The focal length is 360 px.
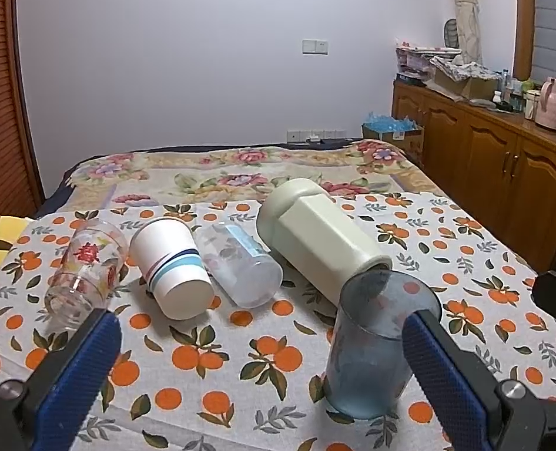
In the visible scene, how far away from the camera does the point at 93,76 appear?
74.58 inches

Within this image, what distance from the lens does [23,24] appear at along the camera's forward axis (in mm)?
1585

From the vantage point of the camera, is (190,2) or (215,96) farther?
(215,96)

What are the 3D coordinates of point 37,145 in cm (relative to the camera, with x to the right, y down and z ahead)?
(-162.8, -53.3, 201.1)

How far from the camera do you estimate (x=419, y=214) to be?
53.2cm

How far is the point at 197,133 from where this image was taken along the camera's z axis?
88.71 inches

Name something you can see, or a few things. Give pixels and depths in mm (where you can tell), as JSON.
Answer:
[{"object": "blue cup", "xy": [374, 348], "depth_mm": 198}, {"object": "glass tumbler", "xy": [84, 278]}, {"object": "orange-print tablecloth", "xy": [241, 410], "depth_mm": 247}]

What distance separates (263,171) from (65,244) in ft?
3.24

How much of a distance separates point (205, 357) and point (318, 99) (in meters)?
2.26

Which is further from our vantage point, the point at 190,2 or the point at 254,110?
the point at 254,110

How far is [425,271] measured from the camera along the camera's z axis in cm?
40.8

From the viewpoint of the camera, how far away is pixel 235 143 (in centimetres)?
234.2

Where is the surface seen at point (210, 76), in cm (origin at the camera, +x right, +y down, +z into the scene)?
(-41.7, -92.7, 207.9)

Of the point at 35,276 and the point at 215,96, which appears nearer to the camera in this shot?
the point at 35,276

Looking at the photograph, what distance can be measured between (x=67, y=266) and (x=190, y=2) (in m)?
2.07

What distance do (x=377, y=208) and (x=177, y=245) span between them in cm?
33.0

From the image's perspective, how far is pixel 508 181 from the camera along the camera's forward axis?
1450mm

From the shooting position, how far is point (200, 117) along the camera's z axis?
86.74 inches
